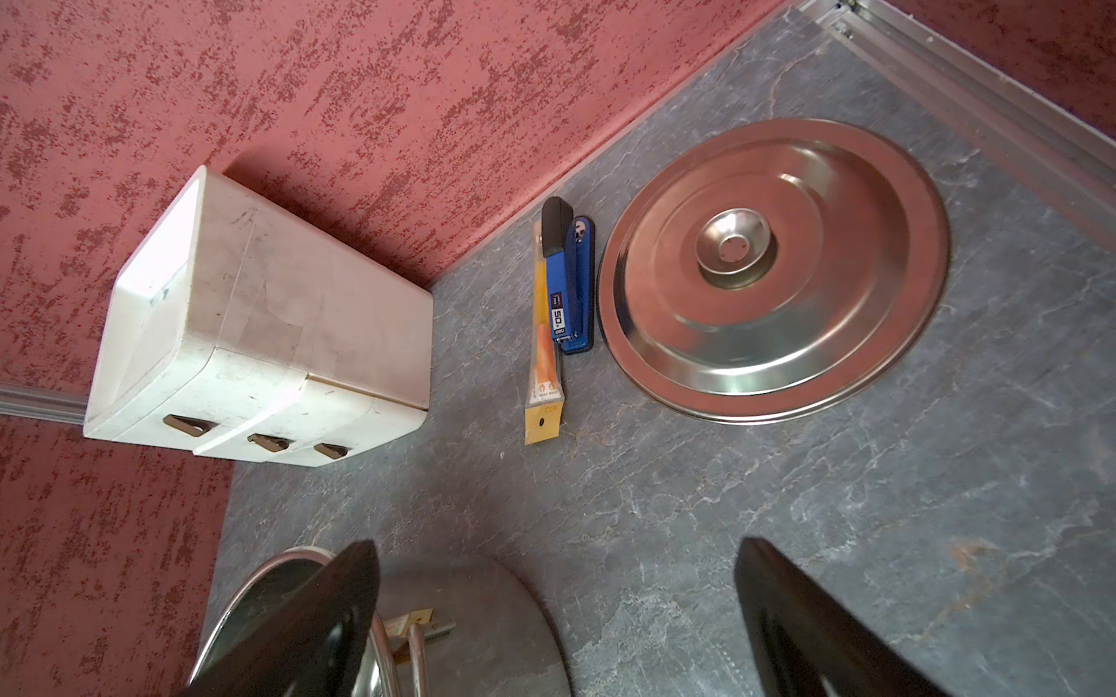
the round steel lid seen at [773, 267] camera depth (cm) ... 30.6
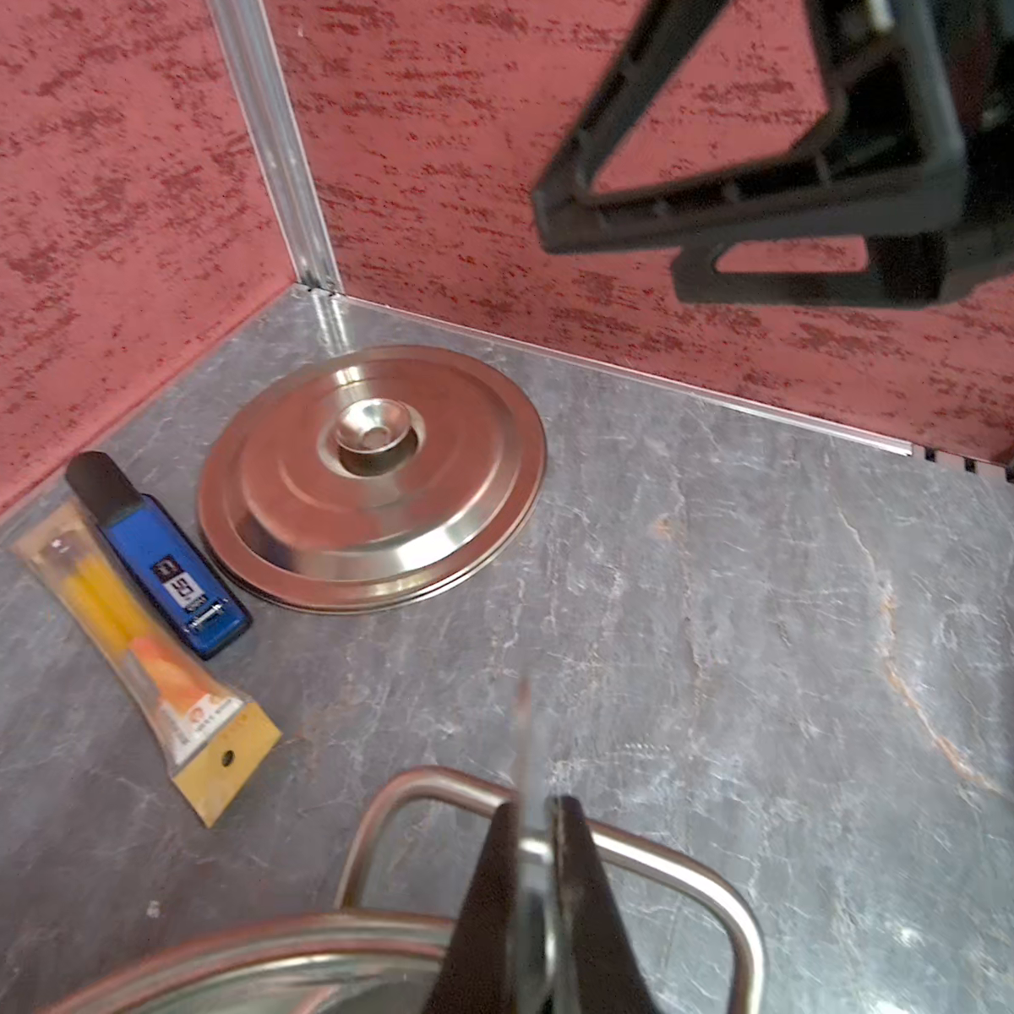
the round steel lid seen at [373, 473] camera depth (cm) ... 41.9
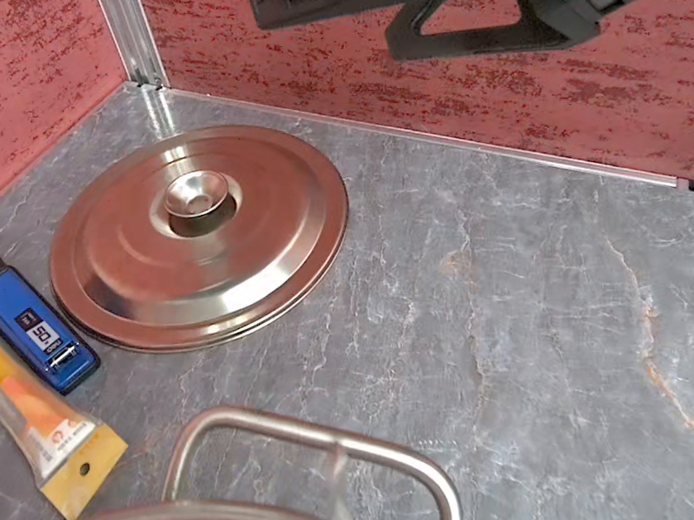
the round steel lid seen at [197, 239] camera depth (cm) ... 47.2
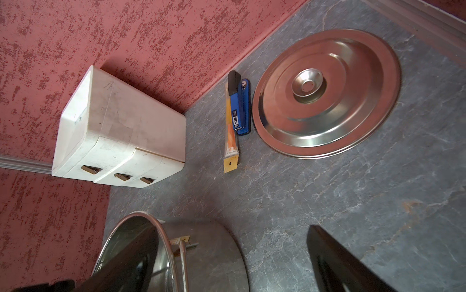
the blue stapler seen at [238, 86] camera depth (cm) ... 40.3
